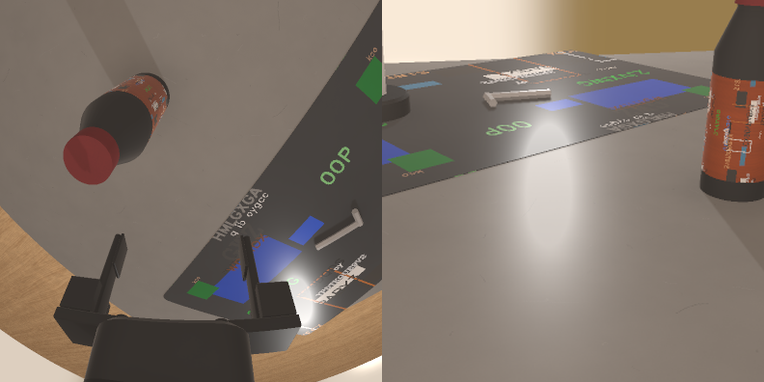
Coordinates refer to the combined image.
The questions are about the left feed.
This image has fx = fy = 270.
Right now, the bottle located at <116, 127> is 76 millimeters from the gripper tips.
From the hand's current position, the hex key located at <342, 231> is to the right.
The estimated depth of the hex key located at <342, 231> from the camera is 341 millimeters.
